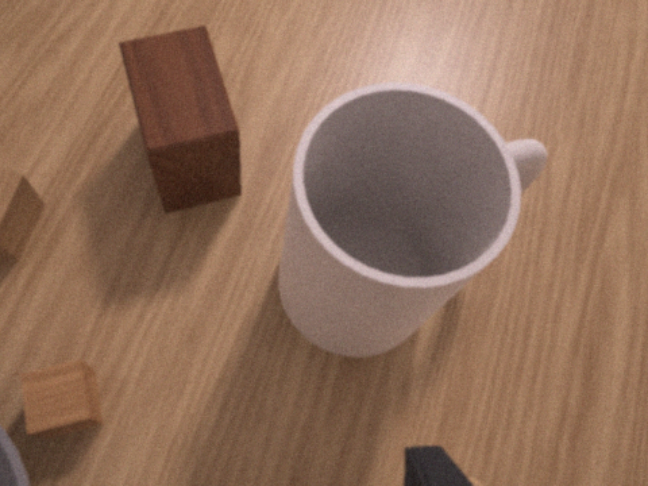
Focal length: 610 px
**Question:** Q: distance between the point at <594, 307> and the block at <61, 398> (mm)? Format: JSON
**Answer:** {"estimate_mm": 248}

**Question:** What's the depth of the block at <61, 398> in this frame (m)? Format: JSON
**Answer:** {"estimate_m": 0.236}

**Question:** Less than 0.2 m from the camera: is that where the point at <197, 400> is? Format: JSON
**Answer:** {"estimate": false}

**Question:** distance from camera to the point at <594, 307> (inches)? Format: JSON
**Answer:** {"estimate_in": 12.0}

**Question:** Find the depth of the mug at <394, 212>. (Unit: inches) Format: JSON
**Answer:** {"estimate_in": 11.4}

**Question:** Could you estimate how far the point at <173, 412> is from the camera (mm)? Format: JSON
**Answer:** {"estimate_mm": 262}

